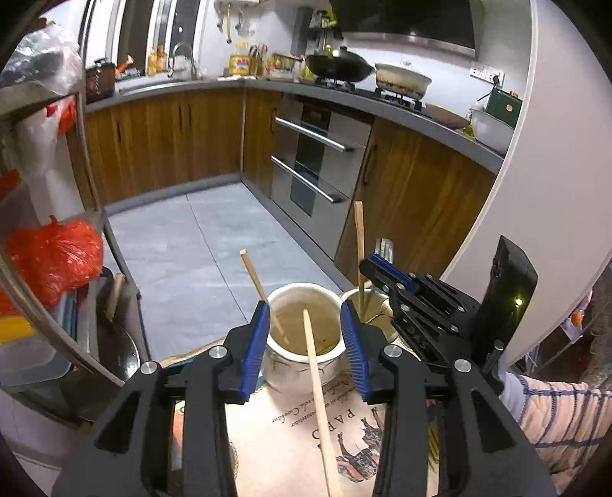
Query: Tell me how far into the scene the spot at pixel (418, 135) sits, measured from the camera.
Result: 53.1cm
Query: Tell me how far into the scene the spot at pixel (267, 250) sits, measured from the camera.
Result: 120.8cm
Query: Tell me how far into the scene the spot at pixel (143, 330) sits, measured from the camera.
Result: 74.5cm
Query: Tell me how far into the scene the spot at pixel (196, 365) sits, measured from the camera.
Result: 7.1cm
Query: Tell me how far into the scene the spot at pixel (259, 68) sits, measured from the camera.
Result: 140.1cm
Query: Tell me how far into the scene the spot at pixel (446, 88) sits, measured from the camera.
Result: 77.5cm
